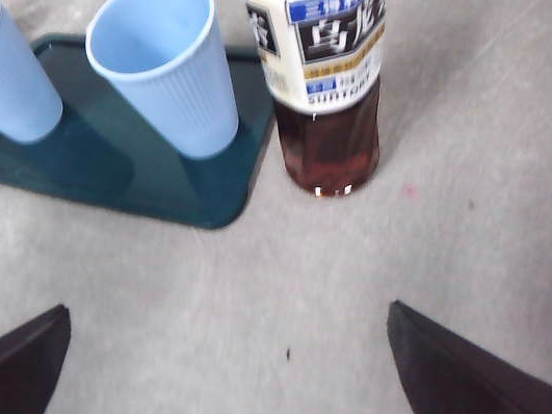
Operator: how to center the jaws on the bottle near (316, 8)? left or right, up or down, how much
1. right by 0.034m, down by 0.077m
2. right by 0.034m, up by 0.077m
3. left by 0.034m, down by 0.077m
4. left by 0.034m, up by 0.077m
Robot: 2
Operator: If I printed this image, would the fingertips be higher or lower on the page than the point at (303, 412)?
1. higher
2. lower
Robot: 1
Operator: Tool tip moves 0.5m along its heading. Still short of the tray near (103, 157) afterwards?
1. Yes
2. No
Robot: 2
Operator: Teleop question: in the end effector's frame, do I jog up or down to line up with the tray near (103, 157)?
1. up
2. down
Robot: 2
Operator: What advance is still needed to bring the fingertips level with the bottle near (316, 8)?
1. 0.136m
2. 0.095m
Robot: 2
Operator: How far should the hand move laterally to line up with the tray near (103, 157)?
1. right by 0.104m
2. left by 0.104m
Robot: 2
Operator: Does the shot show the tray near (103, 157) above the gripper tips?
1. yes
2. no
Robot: 1
